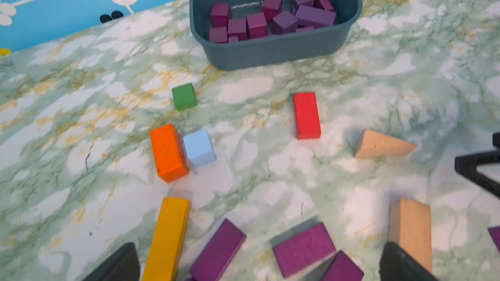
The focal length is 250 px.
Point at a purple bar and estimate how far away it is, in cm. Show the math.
Pixel: (309, 247)
Endpoints: (277, 263), (329, 236)
Size in the image = √((329 − 277)² + (263 − 236)²) = 59 px
True size ≈ 5.9 cm
Distance = focal length × true size ÷ size in the image = 250 × 5.9 ÷ 59 = 25.0 cm
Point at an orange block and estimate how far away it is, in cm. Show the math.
Pixel: (169, 153)
Endpoints: (163, 126), (174, 179)
Size in the image = √((174 − 163)² + (179 − 126)²) = 54 px
True size ≈ 6.4 cm
Distance = focal length × true size ÷ size in the image = 250 × 6.4 ÷ 54 = 29.6 cm
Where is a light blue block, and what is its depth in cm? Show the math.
Pixel: (196, 141)
Endpoints: (192, 133), (204, 164)
Size in the image = √((204 − 192)² + (164 − 133)²) = 33 px
True size ≈ 4.0 cm
Distance = focal length × true size ÷ size in the image = 250 × 4.0 ÷ 33 = 30.3 cm
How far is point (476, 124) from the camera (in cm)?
32.1
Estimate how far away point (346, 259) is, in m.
0.257
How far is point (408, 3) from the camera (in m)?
0.438
